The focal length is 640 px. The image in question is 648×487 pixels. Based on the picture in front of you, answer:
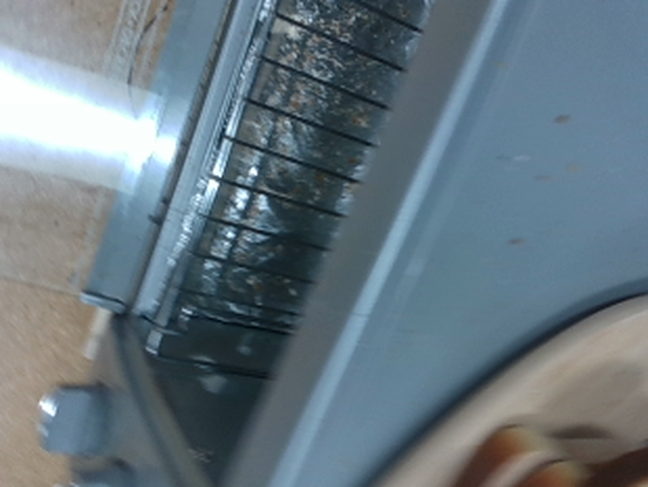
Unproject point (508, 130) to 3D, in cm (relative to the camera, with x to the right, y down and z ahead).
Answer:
(5.3, -3.2, 18.3)

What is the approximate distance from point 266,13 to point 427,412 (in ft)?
0.65

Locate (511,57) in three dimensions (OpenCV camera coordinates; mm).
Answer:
(51, -51, 175)

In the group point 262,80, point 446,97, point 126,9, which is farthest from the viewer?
point 126,9

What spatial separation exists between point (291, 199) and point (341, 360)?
18.1 centimetres

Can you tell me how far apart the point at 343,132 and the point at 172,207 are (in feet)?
0.34

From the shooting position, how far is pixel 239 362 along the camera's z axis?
330mm

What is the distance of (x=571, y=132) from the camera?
0.19 meters

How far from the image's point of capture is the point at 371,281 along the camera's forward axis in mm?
188

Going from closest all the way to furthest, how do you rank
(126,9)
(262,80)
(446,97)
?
(446,97)
(262,80)
(126,9)

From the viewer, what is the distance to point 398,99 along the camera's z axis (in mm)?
183

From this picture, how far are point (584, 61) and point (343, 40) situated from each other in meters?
0.18

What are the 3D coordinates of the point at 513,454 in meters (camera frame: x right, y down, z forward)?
(0.056, 0.062, 0.188)

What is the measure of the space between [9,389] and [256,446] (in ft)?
0.90

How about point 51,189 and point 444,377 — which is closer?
point 444,377

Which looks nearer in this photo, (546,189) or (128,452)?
(546,189)

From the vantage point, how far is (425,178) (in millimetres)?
181

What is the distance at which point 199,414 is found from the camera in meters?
0.27

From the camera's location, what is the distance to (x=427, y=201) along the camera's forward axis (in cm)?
18.4

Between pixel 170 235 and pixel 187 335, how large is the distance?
0.173 feet

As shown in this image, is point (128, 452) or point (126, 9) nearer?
point (128, 452)

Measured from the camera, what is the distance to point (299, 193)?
36.3 centimetres

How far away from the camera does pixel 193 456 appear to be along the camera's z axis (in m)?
0.24
